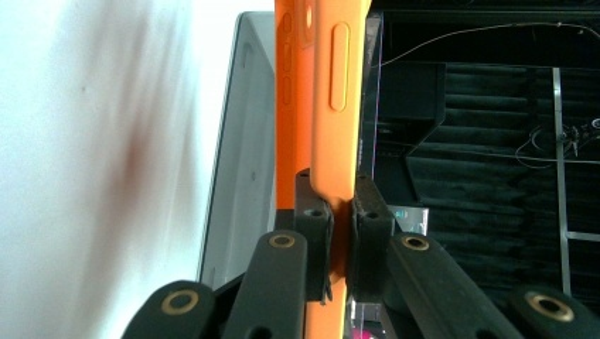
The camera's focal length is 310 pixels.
true distance the spot at pixel (334, 297) to the case at (330, 91) ... 6 cm.
the spot at pixel (88, 304) depth (from camera) ... 10 cm.
estimated depth of the case at (330, 91) ... 8 cm.
the spot at pixel (476, 160) z distance from camera ... 197 cm.
